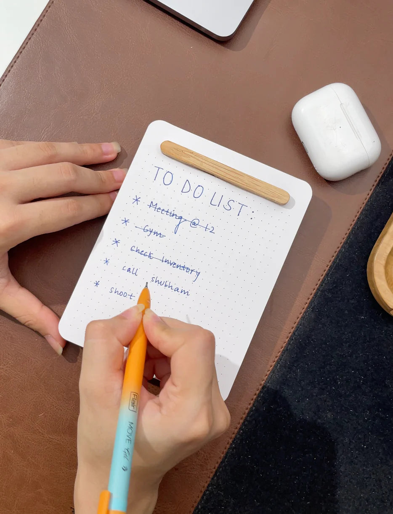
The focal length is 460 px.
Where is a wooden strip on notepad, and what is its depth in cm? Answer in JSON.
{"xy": [225, 172], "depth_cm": 30.0}
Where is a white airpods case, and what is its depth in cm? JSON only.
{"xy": [336, 131], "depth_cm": 29.3}
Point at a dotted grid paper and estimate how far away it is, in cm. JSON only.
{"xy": [191, 247], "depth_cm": 29.9}
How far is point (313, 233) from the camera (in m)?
0.312
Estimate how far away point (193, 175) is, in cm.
30.3
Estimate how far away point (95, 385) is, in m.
0.239
